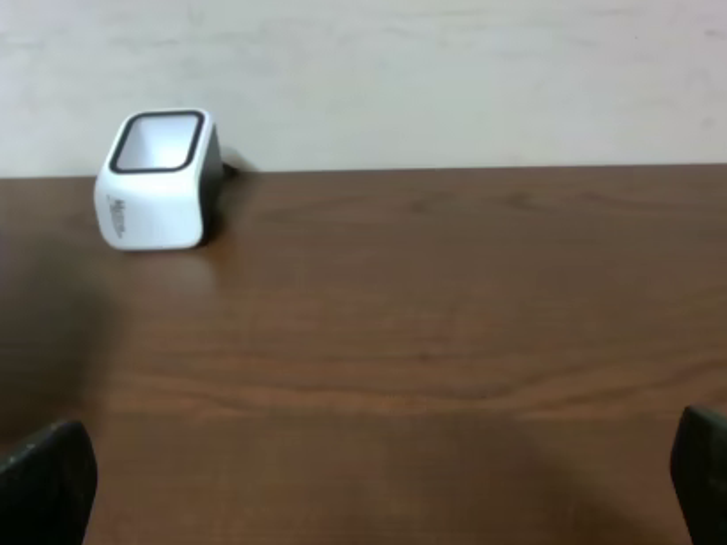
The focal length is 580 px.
Please tell me whether the pale wall at pixel x=522, y=48 or the scanner at pixel x=158, y=181 is farther from the camera. Use a full sentence.
Checking the pale wall at pixel x=522, y=48 against the scanner at pixel x=158, y=181, the farther from the camera turns out to be the pale wall.
For my depth test, please say which of the spot at x=191, y=4 and the spot at x=52, y=303 is the farther object. Use a full sentence.
Checking the spot at x=191, y=4 against the spot at x=52, y=303, the farther from the camera turns out to be the spot at x=191, y=4.
What's the distance to the spot at x=216, y=252 from the camera position (cm)? Use a full sentence.
Seen from the camera, the spot at x=216, y=252 lies at a depth of 47.6 cm.
From this vantage point, how far off is the spot at x=478, y=151 (cm)? Use a full sentence.
As far as I can tell, the spot at x=478, y=151 is 58.0 cm from the camera.
How far is the spot at x=409, y=284 from where the picture was taken (cm)? Use a full sentence.
From where the picture was taken, the spot at x=409, y=284 is about 42.3 cm away.
How far is the spot at x=582, y=207 from me, looking through this camera (cm)? Use a full sentence.
The spot at x=582, y=207 lies at roughly 50.6 cm from the camera.
What's the z-distance of the spot at x=430, y=96 from the camera (cm)? Use a full sentence.
The distance between the lens and the spot at x=430, y=96 is 55.2 cm.
